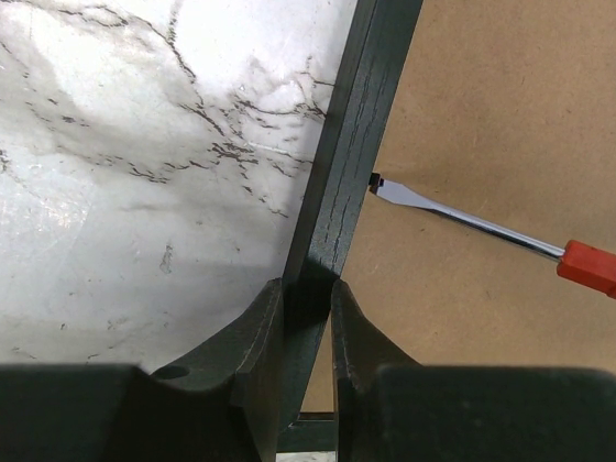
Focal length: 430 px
Question: what is distance of the spot at pixel (578,341) to the camera
A) 195.4 cm
B) 43.9 cm
C) 92.6 cm
D) 20.8 cm
Answer: D)

Question: What's the range from the camera to the spot at pixel (585,103)?
A) 4.4 cm
B) 32.1 cm
C) 8.6 cm
D) 16.6 cm
Answer: D)

Question: i need the depth for the spot at pixel (144,29)
A) 7.6 cm
B) 12.1 cm
C) 4.8 cm
Answer: B)

